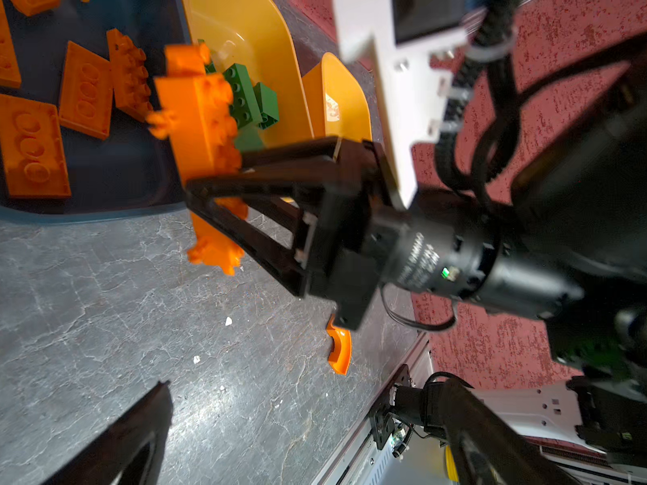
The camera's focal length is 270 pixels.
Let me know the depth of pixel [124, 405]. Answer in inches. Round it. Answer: Depth: 8 in.
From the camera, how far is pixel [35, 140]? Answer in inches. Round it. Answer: Estimated at 7 in.
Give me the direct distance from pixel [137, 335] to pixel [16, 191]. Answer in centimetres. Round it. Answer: I get 13 cm.
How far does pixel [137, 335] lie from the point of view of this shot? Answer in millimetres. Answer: Its depth is about 225 mm.
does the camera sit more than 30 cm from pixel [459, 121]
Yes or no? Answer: no
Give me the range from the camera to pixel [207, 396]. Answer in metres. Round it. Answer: 0.27 m.
